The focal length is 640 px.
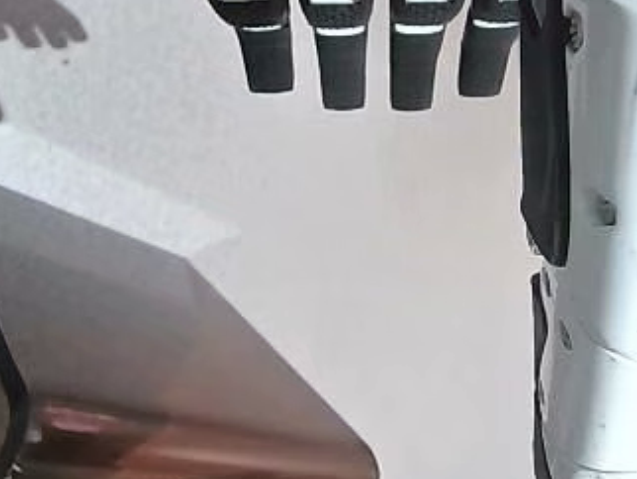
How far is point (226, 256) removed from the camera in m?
0.78

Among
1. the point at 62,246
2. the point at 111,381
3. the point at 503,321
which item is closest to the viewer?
the point at 111,381

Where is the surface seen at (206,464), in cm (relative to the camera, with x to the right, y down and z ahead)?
(-5.5, 11.1, 35.4)

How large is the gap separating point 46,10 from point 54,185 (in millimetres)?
161

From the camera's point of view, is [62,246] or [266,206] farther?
[266,206]

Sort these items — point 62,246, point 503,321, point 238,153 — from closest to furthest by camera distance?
point 62,246 < point 238,153 < point 503,321

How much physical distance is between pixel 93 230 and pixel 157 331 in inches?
8.36

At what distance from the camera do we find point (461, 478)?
1.21m

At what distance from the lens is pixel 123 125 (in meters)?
0.67

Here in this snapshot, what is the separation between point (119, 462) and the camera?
0.32 metres

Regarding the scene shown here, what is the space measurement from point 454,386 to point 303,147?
1.796 feet

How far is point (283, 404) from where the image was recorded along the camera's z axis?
1.508 feet

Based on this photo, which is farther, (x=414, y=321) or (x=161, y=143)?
(x=414, y=321)

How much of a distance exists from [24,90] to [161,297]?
0.766 ft

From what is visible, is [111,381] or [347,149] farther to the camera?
[347,149]

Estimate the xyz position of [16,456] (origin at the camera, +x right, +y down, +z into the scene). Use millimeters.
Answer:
(-118, 84, 286)

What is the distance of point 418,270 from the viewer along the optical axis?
100.8cm

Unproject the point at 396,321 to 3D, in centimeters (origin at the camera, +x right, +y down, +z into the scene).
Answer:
(11.9, 12.2, 100.0)

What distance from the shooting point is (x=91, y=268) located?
52.3 cm

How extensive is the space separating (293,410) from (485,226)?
0.71 metres

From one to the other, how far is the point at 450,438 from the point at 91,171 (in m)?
0.79

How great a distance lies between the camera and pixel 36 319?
37.8 centimetres

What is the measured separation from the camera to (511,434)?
1.29 meters
